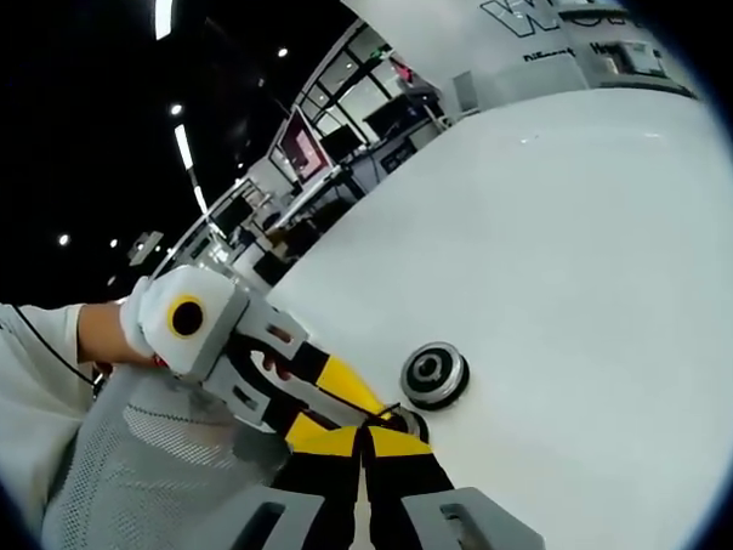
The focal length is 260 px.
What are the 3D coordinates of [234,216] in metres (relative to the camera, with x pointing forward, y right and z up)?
(3.194, -1.826, 0.854)

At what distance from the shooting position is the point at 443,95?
1876 mm

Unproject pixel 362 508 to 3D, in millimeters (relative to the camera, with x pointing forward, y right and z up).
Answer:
(106, -2, -138)

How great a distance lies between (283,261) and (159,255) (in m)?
3.188

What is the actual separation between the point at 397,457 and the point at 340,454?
1.9 centimetres

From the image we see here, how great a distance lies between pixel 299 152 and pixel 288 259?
3.034 meters

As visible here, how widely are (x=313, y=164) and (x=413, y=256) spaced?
2.054 feet

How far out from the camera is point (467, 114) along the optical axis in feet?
5.902

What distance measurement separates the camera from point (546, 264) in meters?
0.163

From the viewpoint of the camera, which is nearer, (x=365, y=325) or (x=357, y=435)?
(x=357, y=435)

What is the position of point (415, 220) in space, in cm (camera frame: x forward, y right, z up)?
(37.5, 7.3, 8.3)

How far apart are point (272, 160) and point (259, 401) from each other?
228.14 inches

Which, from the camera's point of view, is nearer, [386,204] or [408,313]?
[408,313]

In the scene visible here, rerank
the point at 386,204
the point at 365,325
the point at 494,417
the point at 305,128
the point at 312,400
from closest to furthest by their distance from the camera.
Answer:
the point at 494,417, the point at 312,400, the point at 365,325, the point at 386,204, the point at 305,128

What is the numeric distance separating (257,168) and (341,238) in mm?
5352

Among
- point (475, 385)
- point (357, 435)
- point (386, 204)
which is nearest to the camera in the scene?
point (357, 435)

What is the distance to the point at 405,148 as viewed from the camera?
2.064 metres

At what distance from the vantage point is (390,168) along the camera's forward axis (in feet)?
6.728

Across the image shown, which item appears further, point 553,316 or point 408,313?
point 408,313

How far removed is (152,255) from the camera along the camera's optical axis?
385.7 cm

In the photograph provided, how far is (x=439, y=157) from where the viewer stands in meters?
0.594

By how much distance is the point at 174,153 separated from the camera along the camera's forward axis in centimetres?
251.4

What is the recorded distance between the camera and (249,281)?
3.535m
